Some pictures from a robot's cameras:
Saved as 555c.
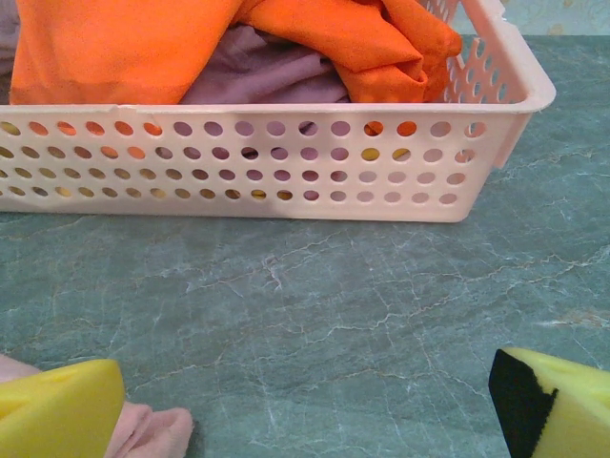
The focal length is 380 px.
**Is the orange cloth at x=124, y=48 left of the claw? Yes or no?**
Yes.

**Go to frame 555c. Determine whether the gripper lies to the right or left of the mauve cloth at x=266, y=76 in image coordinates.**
Right.

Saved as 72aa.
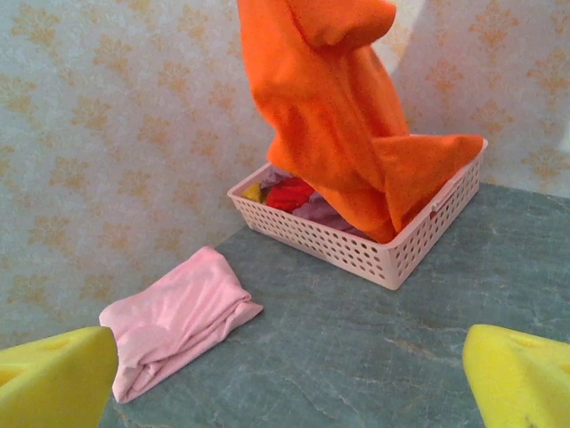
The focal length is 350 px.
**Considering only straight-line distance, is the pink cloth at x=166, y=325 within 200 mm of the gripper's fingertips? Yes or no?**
No.

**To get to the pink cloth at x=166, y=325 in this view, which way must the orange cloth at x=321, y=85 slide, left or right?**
Left.

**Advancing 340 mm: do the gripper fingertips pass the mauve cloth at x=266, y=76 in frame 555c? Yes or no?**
Yes.

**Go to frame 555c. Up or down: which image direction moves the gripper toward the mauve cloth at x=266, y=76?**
Up.

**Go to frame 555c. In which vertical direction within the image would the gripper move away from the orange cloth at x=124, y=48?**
Down.

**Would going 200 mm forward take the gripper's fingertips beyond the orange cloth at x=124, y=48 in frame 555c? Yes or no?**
Yes.

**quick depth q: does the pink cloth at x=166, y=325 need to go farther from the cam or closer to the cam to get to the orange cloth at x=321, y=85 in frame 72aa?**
Closer.

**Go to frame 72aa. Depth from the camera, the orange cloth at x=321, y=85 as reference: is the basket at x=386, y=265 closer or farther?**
Farther.

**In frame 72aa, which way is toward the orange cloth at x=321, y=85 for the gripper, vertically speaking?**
Up.

